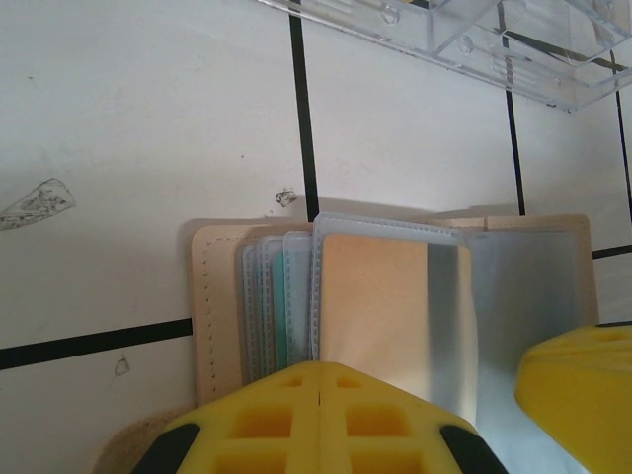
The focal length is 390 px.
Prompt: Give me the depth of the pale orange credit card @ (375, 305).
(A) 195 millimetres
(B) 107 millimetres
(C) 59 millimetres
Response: (B) 107 millimetres

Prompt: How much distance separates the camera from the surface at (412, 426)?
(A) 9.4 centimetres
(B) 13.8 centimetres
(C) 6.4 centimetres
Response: (C) 6.4 centimetres

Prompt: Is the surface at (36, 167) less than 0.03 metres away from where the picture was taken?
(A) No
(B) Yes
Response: (A) No

